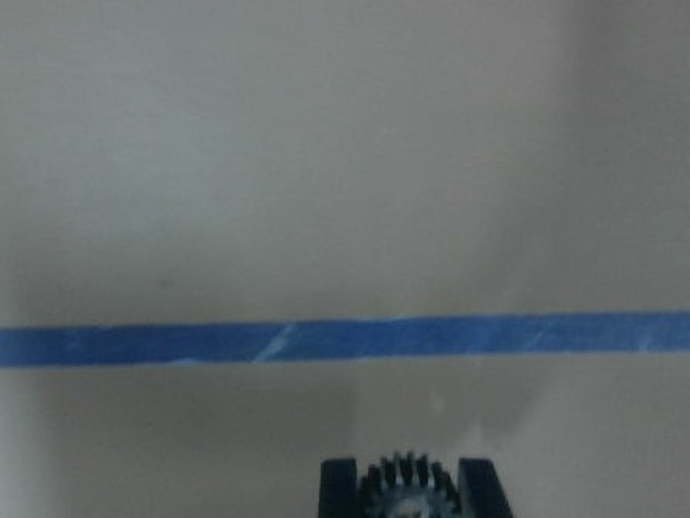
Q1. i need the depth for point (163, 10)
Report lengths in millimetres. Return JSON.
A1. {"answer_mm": 169}

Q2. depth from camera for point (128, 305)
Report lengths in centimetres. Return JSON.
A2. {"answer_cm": 18.7}

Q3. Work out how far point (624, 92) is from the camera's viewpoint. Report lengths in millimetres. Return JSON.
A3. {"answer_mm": 171}

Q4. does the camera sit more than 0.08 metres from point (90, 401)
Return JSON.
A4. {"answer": true}

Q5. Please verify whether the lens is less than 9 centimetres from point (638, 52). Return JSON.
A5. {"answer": false}

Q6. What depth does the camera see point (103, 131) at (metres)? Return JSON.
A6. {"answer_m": 0.176}

